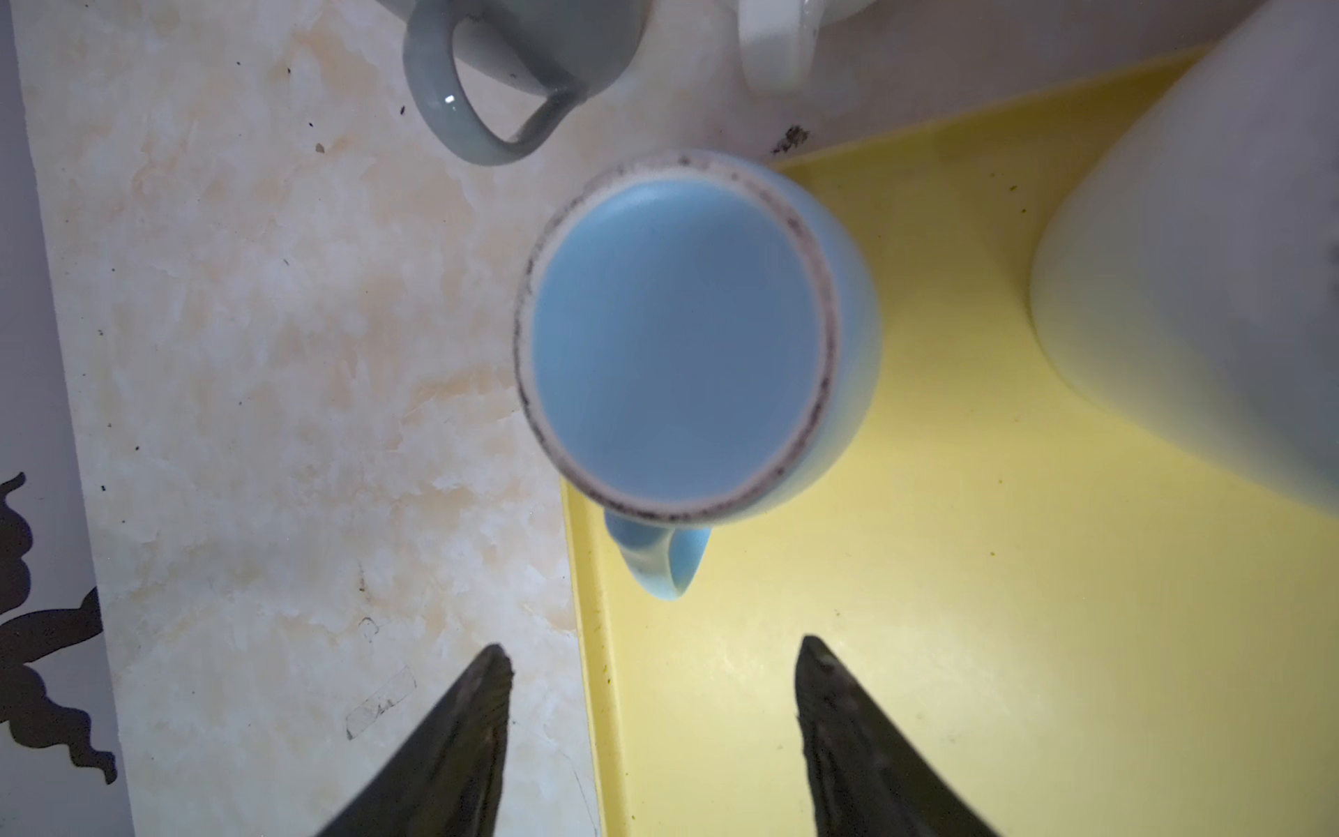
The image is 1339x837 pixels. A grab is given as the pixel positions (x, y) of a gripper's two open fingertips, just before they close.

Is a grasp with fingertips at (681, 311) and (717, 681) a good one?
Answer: No

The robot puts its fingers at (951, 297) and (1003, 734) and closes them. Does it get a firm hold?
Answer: No

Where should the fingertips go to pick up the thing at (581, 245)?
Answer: [[703, 555], [710, 125]]

